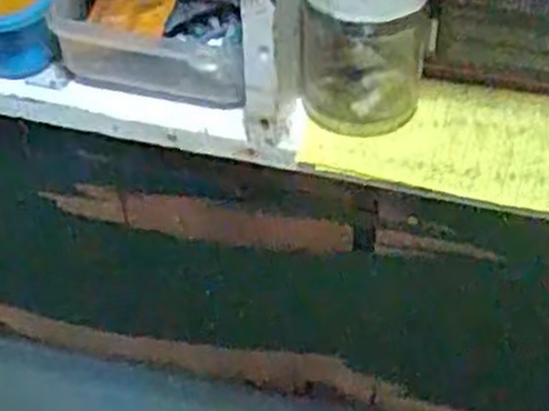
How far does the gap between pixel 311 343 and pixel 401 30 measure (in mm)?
685

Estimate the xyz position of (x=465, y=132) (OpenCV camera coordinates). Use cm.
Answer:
(11.8, -4.5, 54.3)

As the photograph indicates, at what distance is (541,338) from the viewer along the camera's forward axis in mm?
1054

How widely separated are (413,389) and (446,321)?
101 millimetres

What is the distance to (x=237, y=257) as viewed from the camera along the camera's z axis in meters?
1.05

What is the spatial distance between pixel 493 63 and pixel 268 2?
17.0cm

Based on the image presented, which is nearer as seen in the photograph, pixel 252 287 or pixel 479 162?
pixel 479 162

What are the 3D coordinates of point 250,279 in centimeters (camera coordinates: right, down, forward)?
(-2.8, 8.9, 107.5)

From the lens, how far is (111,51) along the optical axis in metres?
0.56

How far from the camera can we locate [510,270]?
1.03 meters

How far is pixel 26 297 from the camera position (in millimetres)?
1188

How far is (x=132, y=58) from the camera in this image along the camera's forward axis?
0.56 meters

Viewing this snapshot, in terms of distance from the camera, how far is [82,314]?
117.9 cm

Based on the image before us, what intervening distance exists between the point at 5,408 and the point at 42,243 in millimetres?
280

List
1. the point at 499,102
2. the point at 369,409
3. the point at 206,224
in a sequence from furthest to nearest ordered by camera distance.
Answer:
1. the point at 369,409
2. the point at 206,224
3. the point at 499,102

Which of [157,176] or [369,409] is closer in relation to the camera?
[157,176]

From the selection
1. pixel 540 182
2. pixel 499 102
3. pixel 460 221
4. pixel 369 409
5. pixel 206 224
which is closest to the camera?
pixel 540 182

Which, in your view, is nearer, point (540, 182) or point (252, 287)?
point (540, 182)

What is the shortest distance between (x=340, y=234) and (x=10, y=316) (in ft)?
1.65

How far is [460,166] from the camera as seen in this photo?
523 mm

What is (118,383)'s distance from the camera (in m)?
1.20

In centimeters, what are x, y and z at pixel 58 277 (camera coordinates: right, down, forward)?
(-27.3, 9.1, 114.6)

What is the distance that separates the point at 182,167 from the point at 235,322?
272 millimetres
